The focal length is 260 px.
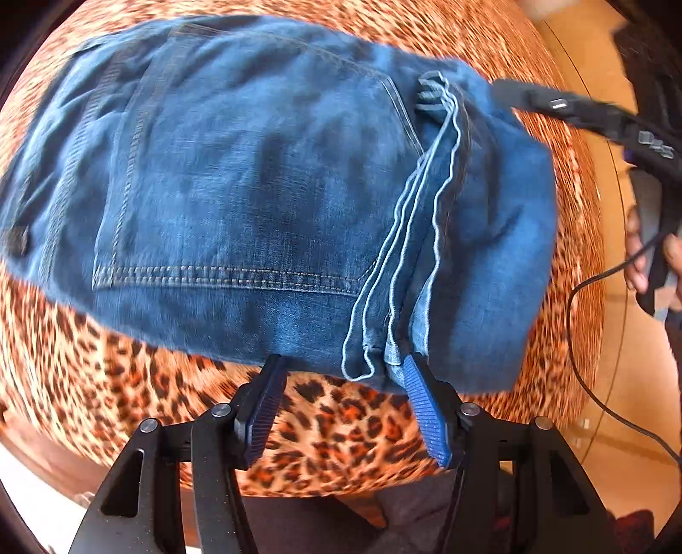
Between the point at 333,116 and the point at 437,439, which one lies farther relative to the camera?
the point at 333,116

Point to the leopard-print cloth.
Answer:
[341, 431]

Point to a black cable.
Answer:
(587,390)

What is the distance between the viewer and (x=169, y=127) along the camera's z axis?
108 millimetres

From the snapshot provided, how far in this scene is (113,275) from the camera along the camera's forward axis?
0.305 feet

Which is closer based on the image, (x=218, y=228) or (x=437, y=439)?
(x=437, y=439)

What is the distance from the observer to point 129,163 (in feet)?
0.328

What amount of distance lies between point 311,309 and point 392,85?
6.77 inches

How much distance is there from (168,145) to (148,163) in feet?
0.048

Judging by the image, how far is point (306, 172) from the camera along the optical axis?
132 mm

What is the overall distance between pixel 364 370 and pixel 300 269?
64mm

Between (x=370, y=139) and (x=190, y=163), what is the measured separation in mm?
106

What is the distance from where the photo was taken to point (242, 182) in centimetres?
11.7

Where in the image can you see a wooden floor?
(631, 384)

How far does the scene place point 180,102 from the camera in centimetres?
10.9

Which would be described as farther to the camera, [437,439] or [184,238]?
[184,238]

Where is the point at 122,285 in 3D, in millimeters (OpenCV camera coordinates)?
(-106, 0, 96)

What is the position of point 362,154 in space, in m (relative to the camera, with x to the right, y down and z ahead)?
(0.012, -0.077, 0.143)

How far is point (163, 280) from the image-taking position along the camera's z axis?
10.4cm

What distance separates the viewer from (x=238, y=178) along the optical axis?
117 millimetres
